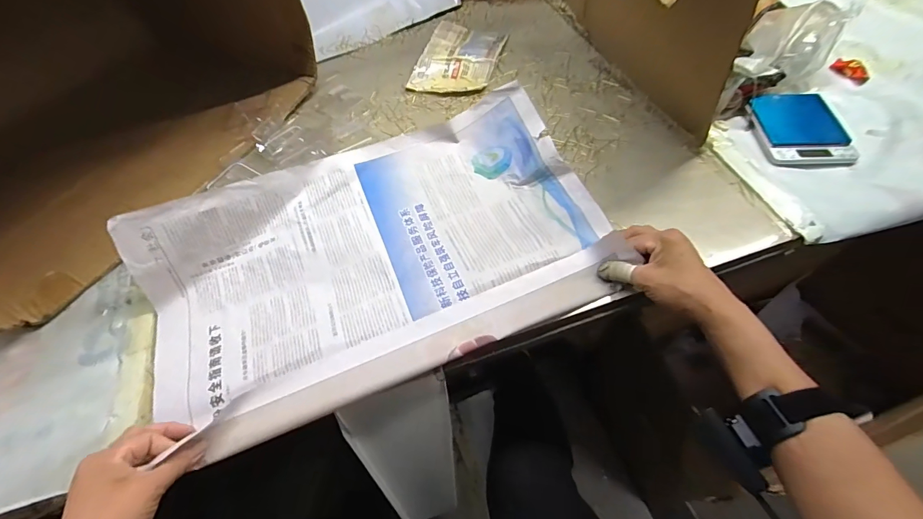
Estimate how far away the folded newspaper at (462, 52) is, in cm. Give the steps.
Edge pixels: (406, 87), (507, 35)
Physical size ~ 20.4 cm
Apparent size = sqrt((507 - 406)**2 + (87 - 35)**2) = 114 px
Focal length ~ 400 px
Distance = focal length * physical size / apparent size = 400 * 20.4 / 114 = 71.6 cm
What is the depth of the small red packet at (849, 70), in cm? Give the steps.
Edge pixels: (835, 60), (869, 79)
Physical size ~ 6.0 cm
Apparent size = sqrt((869 - 835)**2 + (79 - 60)**2) = 39 px
Distance = focal length * physical size / apparent size = 400 * 6.0 / 39 = 61.5 cm
